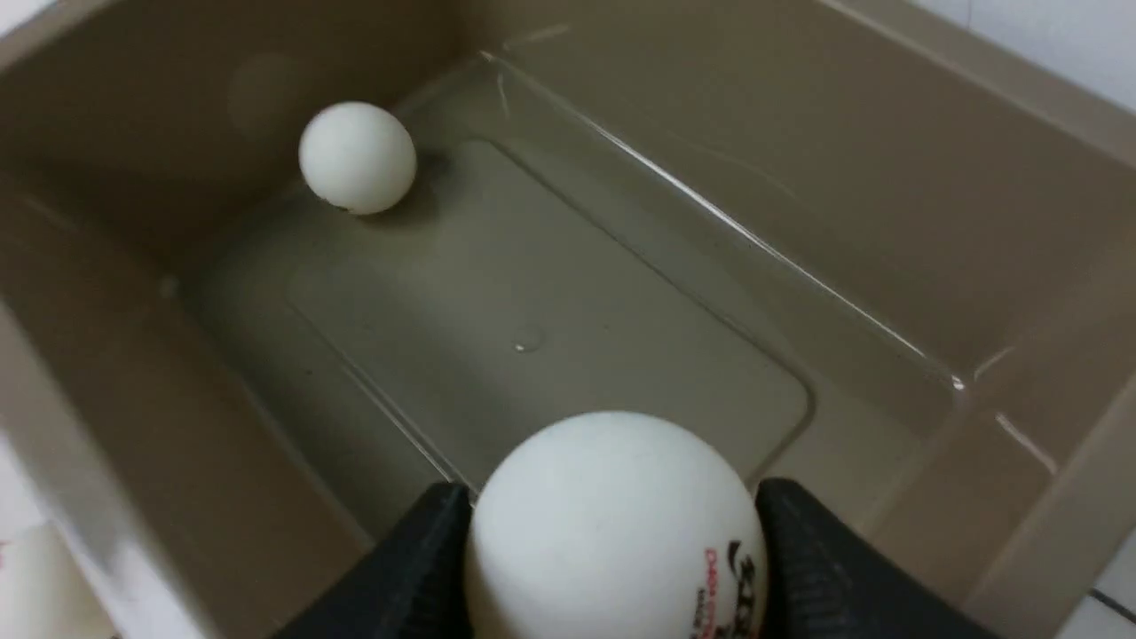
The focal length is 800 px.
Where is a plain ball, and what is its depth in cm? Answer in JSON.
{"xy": [617, 547], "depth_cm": 9.2}
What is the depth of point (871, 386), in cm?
25.6
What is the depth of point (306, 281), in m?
0.295
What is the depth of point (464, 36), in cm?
34.0
